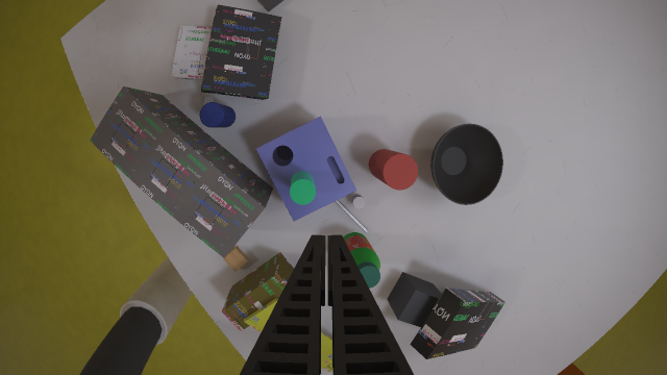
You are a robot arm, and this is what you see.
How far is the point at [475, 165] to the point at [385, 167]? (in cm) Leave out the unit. 17.8
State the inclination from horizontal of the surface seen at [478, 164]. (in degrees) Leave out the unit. 47
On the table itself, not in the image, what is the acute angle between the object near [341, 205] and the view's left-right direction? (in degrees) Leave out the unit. 46
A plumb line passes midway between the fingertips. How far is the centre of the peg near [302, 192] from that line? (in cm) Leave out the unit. 2.4
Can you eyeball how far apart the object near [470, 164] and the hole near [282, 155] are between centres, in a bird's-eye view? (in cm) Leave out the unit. 24.9
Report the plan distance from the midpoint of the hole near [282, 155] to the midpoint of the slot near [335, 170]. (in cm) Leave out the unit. 6.4
